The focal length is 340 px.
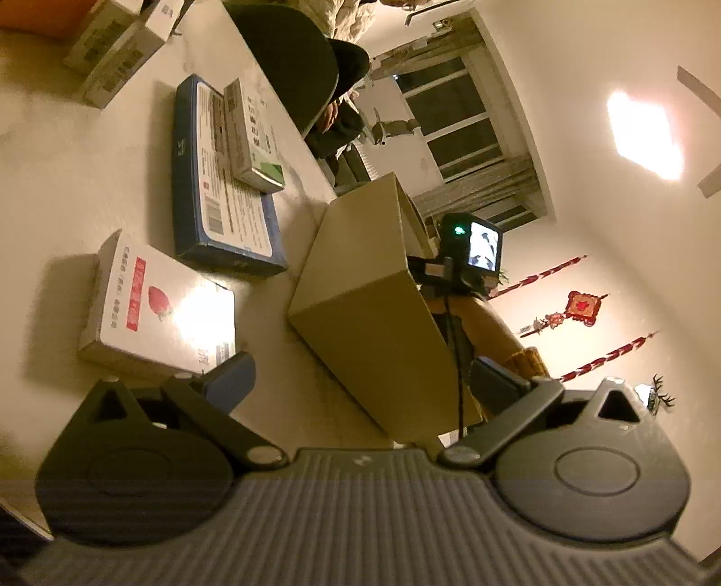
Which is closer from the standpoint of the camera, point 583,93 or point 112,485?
point 112,485

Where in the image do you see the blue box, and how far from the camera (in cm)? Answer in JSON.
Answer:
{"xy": [225, 180], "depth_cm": 23.2}

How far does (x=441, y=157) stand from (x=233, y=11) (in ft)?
14.487

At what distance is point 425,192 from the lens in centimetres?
474.8

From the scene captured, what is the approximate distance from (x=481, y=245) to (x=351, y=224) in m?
0.147

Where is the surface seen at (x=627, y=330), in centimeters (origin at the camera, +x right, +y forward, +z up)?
(224.3, 216.8, -42.1)

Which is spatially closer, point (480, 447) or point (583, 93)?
point (480, 447)

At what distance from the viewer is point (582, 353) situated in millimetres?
2299

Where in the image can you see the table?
(68, 180)

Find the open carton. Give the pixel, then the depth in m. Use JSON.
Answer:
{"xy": [370, 306], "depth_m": 0.266}

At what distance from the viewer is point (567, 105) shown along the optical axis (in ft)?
8.304

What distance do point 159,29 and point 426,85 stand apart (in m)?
4.813

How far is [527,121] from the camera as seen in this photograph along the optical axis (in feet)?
10.372

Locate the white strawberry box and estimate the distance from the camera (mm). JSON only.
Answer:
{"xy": [158, 310], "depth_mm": 133}

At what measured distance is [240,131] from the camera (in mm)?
244

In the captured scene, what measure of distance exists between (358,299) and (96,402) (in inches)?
8.30

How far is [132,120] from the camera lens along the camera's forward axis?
17.4cm

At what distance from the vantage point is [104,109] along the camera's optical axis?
149 mm

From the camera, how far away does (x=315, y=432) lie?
0.256 meters

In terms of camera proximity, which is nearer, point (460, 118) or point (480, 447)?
point (480, 447)

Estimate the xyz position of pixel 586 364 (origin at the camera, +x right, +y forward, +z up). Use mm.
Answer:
(1785, 2179, -671)
